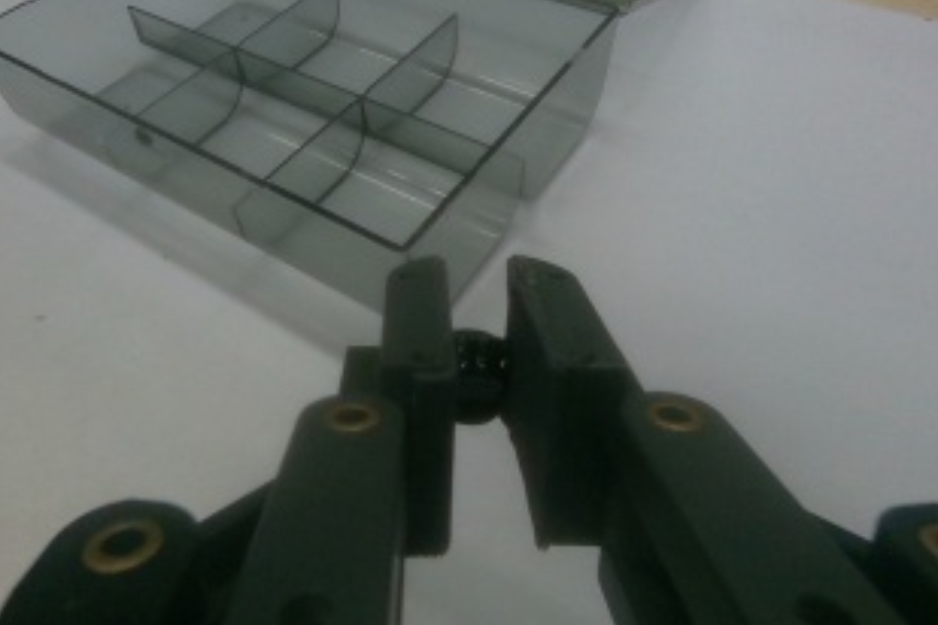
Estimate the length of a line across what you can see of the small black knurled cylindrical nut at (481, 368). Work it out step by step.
True size ≈ 1.3 cm
Edge pixels: (481, 332), (481, 423)
Apparent size = 423 − 332 = 91 px
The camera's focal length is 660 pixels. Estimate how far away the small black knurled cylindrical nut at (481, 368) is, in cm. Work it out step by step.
Depth = focal length × true size / apparent size = 660 × 1.3 / 91 = 9.4 cm
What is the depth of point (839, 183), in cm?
22.1
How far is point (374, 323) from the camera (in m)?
0.193
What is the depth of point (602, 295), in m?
0.196
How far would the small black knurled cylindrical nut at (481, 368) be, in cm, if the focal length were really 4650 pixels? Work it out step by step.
Depth = focal length × true size / apparent size = 4650 × 1.3 / 91 = 66.4 cm
